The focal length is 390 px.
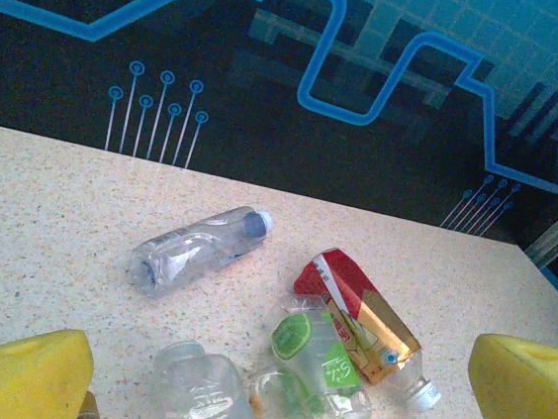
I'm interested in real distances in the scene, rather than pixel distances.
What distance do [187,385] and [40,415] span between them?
18.1 centimetres

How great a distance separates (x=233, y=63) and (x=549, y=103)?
1.654ft

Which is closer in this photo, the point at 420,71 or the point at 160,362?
the point at 160,362

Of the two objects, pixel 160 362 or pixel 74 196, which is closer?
pixel 160 362

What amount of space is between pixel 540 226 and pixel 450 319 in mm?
427

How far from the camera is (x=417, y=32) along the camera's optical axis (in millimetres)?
500

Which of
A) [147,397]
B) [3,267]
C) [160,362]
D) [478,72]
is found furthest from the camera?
[478,72]

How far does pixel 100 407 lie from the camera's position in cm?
28.6

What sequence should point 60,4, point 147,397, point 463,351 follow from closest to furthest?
point 147,397 → point 60,4 → point 463,351

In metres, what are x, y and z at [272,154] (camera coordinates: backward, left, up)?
(-0.577, 0.010, 0.083)

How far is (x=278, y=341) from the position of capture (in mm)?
360

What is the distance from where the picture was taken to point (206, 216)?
501 millimetres

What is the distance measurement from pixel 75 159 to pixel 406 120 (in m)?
0.466

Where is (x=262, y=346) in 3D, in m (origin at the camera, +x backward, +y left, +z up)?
(-0.387, 0.017, -0.138)

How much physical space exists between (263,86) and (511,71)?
36.6 cm

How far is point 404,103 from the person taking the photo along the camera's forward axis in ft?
1.853

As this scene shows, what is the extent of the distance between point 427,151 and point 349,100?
0.175 m

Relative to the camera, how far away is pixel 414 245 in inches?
26.08

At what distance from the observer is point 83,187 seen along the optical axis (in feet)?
1.481

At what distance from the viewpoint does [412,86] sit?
55.0 centimetres

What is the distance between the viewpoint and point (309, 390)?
323 mm

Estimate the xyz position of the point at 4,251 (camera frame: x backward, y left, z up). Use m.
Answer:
(-0.350, 0.254, -0.038)
